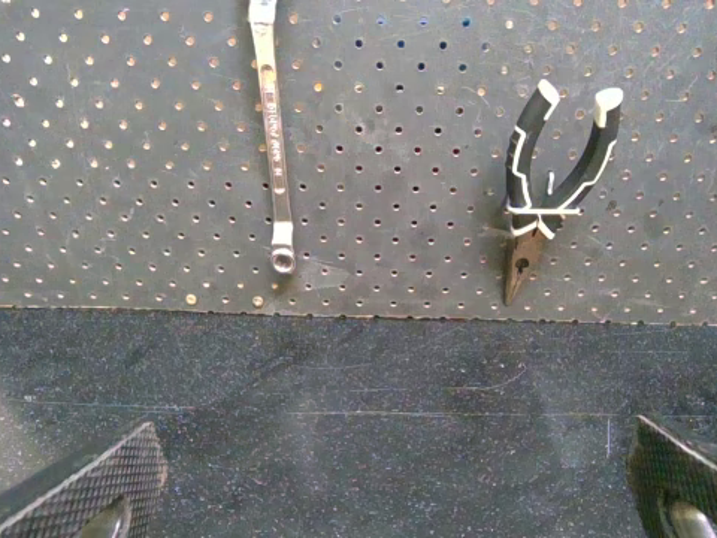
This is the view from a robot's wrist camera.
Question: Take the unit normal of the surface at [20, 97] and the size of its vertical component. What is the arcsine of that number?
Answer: 4°

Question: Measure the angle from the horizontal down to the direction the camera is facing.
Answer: 31°

